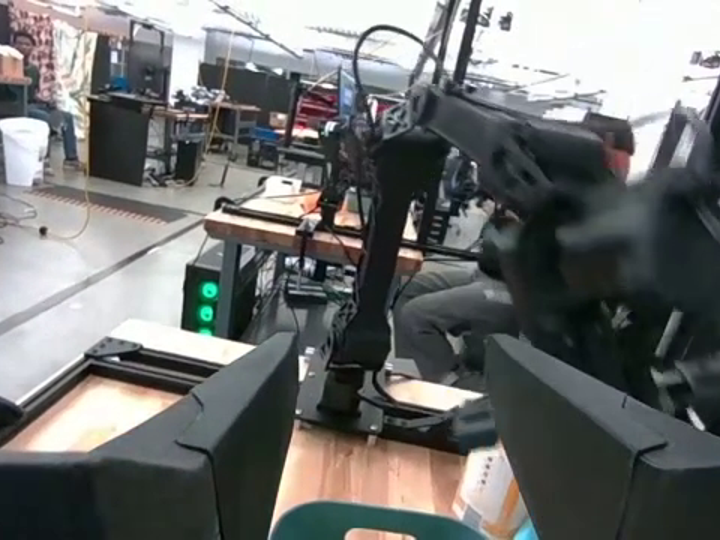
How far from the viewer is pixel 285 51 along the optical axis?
17.083 feet

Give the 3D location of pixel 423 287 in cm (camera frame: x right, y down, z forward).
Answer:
(26.7, 7.3, 205.9)

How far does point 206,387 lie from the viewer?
76 mm

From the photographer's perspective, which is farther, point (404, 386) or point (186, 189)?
point (186, 189)

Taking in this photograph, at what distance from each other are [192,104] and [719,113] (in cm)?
555.9

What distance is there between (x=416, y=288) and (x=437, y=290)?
8.9 centimetres

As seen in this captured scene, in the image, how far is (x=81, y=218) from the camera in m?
4.080

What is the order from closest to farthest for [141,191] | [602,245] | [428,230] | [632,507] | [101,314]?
[632,507] < [602,245] < [428,230] < [101,314] < [141,191]

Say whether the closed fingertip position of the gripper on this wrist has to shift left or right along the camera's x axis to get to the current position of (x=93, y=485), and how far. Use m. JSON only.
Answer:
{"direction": "left", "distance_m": 0.028}

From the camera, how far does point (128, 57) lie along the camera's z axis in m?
5.068

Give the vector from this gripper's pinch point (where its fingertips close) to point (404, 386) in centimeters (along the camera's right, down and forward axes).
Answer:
(6.5, 17.5, 70.7)

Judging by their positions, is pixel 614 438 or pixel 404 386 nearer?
pixel 614 438

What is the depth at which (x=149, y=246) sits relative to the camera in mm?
3790

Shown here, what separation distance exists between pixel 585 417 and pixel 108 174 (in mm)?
5895

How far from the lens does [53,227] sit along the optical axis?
3.723 meters

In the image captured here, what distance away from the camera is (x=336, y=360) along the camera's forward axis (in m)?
0.667

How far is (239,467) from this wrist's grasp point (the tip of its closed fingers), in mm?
50

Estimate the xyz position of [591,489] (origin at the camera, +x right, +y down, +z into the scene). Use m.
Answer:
(0.033, 0.032, 0.069)

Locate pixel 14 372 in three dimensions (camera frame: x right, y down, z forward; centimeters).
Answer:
(-147.9, 43.9, 203.1)

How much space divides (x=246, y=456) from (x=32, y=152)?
547.7 centimetres

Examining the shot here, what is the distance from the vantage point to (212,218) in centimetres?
168.2

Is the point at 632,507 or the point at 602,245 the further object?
the point at 602,245

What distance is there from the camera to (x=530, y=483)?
0.286ft

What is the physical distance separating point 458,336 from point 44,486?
202.3 centimetres

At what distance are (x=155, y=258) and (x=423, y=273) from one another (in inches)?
92.45

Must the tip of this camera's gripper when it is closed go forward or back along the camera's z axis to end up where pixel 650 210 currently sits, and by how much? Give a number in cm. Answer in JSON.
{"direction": "forward", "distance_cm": 14.4}

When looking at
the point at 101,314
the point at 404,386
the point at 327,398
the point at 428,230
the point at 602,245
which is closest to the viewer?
the point at 602,245
